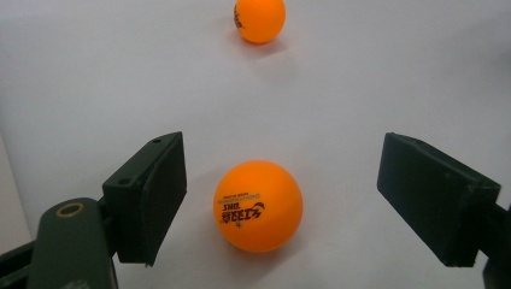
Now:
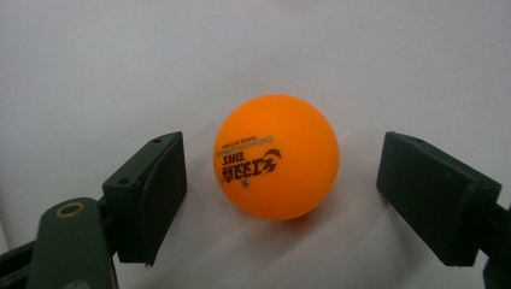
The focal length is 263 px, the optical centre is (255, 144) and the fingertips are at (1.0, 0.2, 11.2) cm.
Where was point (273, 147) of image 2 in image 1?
[259, 201]
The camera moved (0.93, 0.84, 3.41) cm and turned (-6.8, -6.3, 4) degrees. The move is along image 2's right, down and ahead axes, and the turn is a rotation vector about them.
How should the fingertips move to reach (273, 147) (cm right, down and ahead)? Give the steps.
In image 1: (259, 201)
Lens distortion: small
Corrected for the turn = (259, 201) rotated by (6.8, 6.3, -4) degrees = (291, 168)
Disparity in y = 168 - 147 = 21 px
Pixels from centre = 168 - 144 = 24 px
Depth = (focal length · move down - pixels from centre · move ahead) / disparity = (263 · 0.84 - 24 · 3.41) / 21 = (220.92 - 81.84) / 21 = 139.08 / 21 = 6.6 cm
Right of the camera = (x - centre x) · depth / focal length = (273 - 255) · 6.6 / 263 = 0.5 cm
Down from the camera = (y - centre y) · depth / focal length = (147 - 144) · 6.6 / 263 = 0.1 cm
Offset = (right, down, depth) - fingertips = (0.5, 0.1, 6.6) - (1.0, 0.2, 11.2) = (-0.5, -0.1, -4.6) cm
Is that point where the fingertips would close? maybe
